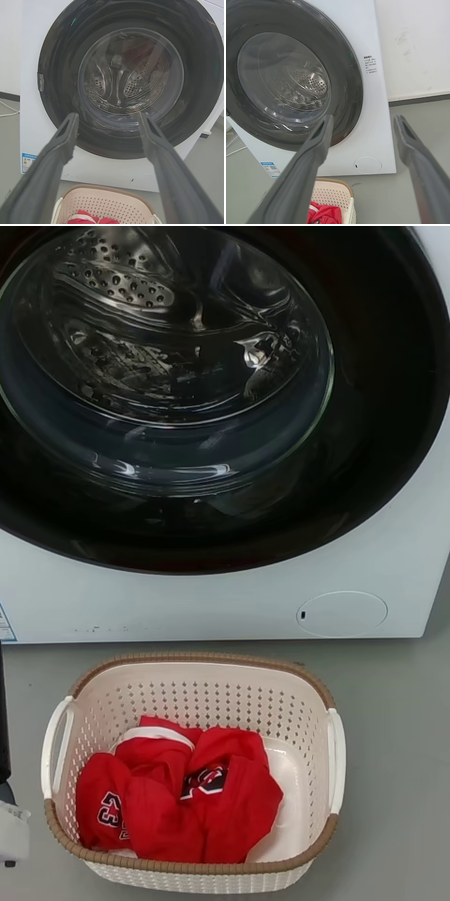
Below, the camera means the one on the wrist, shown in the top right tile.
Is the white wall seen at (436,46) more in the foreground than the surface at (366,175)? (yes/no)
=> No
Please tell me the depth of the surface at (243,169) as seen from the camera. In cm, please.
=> 100.9 cm
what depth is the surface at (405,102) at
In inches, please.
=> 42.6 in
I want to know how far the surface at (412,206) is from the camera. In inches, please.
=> 20.3 in
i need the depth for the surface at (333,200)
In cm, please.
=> 59.6 cm
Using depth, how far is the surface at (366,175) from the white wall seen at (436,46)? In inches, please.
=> 33.5 in
